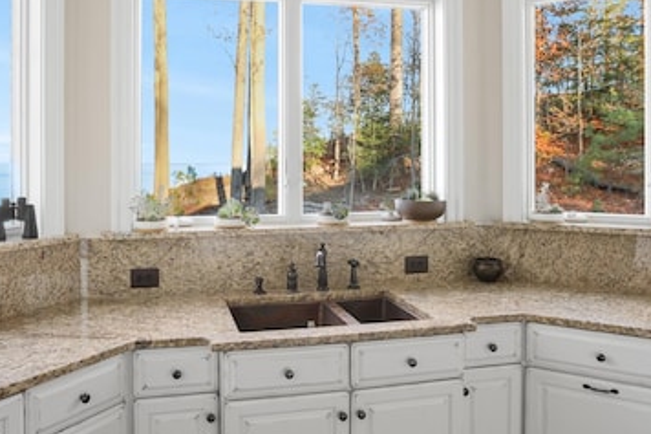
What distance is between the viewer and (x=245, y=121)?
2.95m

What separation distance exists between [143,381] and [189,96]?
1465 millimetres

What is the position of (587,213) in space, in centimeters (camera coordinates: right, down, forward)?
(139, -4, 315)

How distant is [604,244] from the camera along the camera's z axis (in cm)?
296

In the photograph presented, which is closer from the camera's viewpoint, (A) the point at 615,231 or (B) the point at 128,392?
(B) the point at 128,392

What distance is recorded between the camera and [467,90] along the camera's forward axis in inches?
124

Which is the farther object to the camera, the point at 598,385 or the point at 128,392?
the point at 598,385

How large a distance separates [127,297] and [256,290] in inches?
23.9

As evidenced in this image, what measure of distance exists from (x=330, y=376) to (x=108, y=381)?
806 mm

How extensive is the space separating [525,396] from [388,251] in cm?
88

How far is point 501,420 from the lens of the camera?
256cm

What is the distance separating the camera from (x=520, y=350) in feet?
8.39

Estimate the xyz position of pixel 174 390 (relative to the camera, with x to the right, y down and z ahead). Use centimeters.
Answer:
(-56, 62, 208)

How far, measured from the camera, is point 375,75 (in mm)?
3172

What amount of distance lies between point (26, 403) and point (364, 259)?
5.65 ft

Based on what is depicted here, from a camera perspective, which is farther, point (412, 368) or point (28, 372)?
point (412, 368)

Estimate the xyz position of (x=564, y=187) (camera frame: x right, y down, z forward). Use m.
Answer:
(1.29, -0.18, 3.20)

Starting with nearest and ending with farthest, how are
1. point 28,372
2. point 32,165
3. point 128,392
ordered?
point 28,372 < point 128,392 < point 32,165

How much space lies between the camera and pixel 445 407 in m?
2.38

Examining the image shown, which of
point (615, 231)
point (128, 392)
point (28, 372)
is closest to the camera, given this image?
point (28, 372)

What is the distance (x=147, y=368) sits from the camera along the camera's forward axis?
2051 millimetres

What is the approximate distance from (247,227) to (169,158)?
55 cm

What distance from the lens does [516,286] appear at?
3006 millimetres
